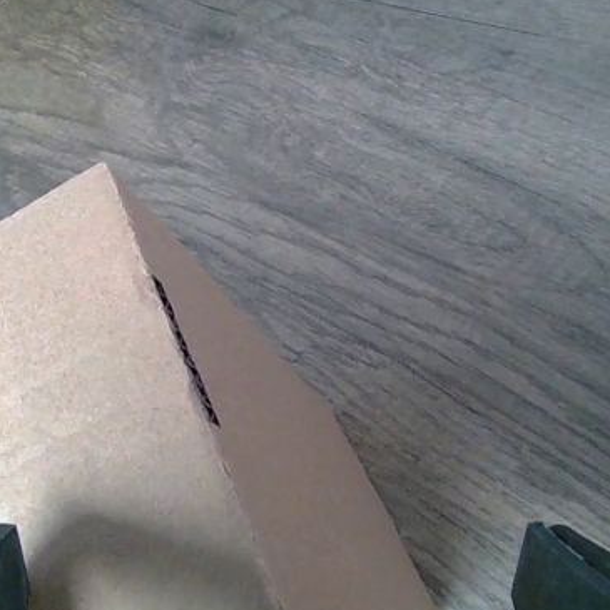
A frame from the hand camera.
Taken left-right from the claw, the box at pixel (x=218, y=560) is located 7 millimeters to the left.
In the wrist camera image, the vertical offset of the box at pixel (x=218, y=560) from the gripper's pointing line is 6 millimeters up.
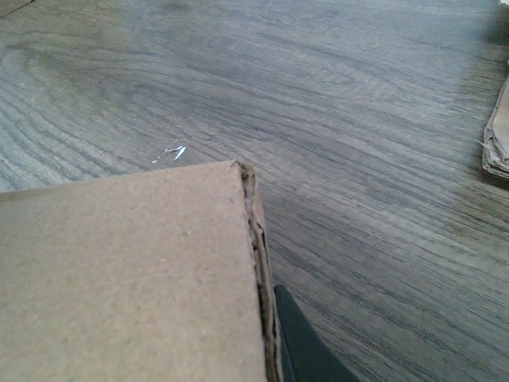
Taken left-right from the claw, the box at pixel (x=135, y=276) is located 17 millimeters to the left.
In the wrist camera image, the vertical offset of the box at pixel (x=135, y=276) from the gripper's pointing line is 42 millimeters up.
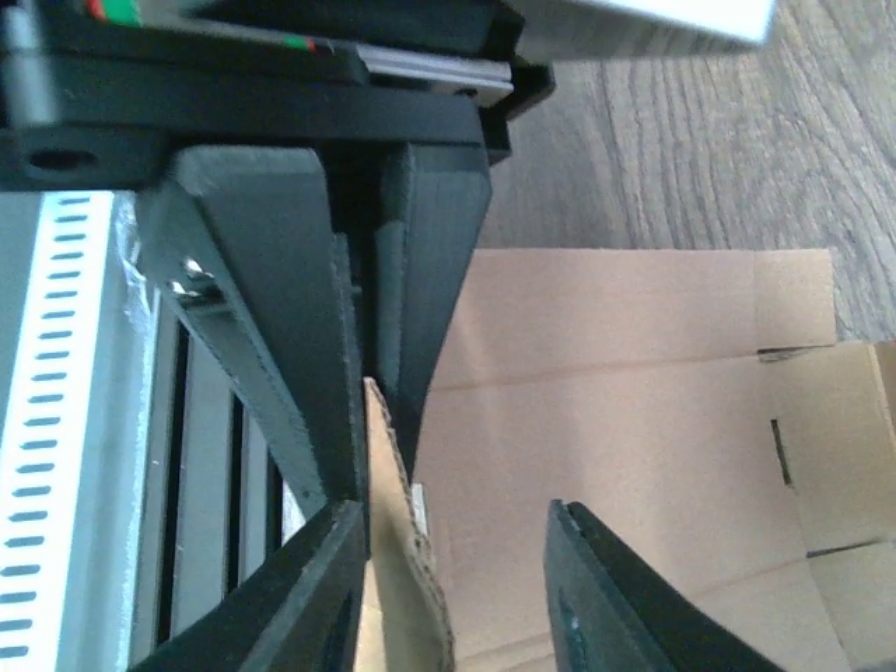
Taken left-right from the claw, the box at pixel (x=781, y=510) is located 151 millimeters to the right.
